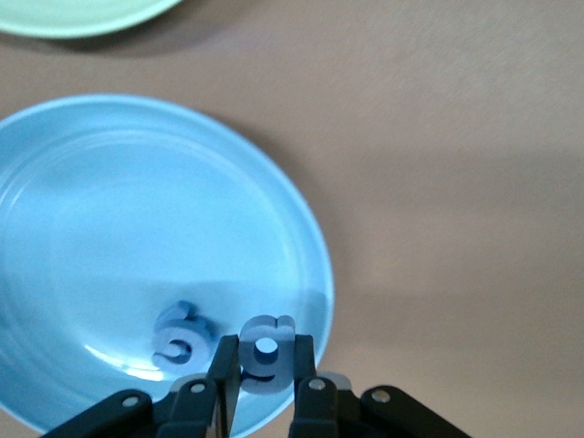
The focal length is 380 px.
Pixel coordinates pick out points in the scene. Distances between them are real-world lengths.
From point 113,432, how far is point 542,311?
0.232m

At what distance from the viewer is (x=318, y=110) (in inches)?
7.32

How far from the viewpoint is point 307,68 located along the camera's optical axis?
180mm

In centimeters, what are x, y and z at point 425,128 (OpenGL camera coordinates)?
(6.8, 4.6, -18.9)

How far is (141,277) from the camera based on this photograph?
0.664ft

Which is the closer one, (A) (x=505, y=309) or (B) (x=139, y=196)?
(B) (x=139, y=196)

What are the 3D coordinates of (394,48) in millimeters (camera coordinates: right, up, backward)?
(49, 82, -179)

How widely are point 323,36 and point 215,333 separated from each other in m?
0.166

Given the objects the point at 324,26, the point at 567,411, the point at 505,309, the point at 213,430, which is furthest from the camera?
the point at 567,411

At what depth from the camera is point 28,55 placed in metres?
0.176

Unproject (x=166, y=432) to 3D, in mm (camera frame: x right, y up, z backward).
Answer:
(-30, -51, -89)

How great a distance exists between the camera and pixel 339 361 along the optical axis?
227mm

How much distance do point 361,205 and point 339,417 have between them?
0.382 ft

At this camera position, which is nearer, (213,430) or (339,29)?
(213,430)

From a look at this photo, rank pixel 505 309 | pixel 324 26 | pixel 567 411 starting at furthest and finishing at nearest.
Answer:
1. pixel 567 411
2. pixel 505 309
3. pixel 324 26

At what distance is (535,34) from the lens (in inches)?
7.00

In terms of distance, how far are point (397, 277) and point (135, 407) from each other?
0.151 m

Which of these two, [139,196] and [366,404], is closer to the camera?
[366,404]

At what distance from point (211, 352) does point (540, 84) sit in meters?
0.218

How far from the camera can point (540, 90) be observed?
7.28 inches

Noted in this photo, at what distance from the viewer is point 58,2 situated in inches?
6.31

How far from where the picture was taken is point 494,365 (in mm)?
231

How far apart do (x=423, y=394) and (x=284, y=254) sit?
13.3 cm
